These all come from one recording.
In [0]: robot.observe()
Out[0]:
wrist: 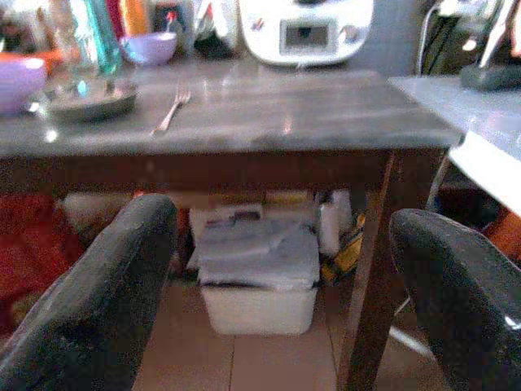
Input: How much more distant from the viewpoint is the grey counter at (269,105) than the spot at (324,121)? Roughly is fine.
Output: 7 cm
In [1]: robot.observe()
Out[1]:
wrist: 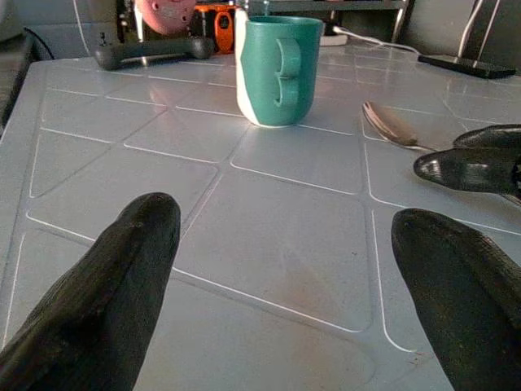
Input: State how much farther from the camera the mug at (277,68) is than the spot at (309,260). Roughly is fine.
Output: 10 cm
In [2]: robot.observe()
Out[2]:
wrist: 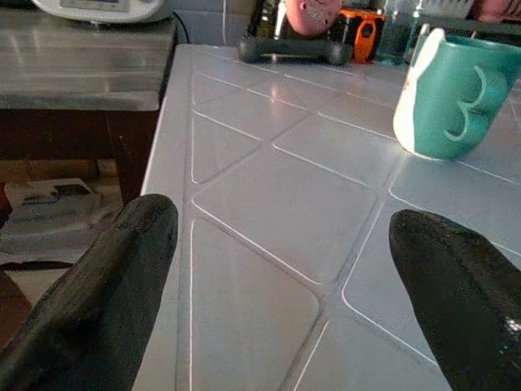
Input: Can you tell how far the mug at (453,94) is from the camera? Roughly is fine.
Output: 24 cm
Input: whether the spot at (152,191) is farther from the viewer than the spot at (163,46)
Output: no
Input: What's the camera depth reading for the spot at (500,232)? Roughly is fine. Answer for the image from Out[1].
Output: 20 cm
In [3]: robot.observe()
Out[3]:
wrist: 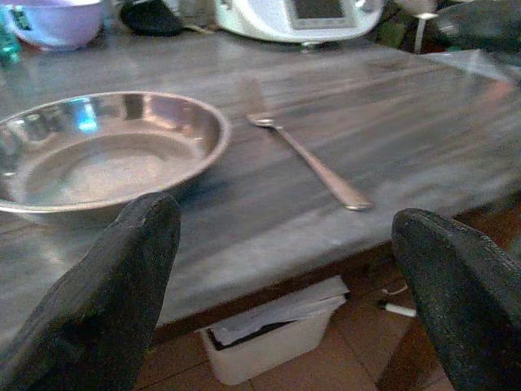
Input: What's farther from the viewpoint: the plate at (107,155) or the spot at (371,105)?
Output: the spot at (371,105)
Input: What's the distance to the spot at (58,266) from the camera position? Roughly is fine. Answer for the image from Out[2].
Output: 80 cm
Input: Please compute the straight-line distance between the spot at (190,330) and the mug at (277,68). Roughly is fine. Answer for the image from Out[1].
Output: 22 cm
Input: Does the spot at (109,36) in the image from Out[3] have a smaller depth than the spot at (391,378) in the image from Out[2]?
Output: no
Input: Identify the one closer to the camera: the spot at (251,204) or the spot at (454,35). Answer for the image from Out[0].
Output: the spot at (454,35)
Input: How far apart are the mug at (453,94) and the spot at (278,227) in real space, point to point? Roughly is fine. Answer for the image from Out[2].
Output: 17 cm
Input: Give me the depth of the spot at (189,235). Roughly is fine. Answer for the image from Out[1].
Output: 19 cm
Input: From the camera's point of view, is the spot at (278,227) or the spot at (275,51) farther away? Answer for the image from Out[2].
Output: the spot at (275,51)
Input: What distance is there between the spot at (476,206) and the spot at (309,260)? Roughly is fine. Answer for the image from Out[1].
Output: 13 cm
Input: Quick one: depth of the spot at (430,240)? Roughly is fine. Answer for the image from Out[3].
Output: 8 cm
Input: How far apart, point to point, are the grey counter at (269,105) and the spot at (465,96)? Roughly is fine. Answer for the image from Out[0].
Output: 31 cm
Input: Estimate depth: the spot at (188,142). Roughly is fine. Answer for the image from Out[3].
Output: 24 cm
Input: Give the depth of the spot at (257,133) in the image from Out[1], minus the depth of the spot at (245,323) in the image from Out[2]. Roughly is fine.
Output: 17 cm
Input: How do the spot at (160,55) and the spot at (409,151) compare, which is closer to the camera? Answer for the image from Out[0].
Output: the spot at (409,151)
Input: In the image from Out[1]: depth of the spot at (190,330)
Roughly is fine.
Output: 14 cm
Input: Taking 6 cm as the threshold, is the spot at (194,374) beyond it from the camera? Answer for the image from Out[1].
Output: yes
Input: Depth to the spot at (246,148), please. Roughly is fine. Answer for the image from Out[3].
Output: 25 cm
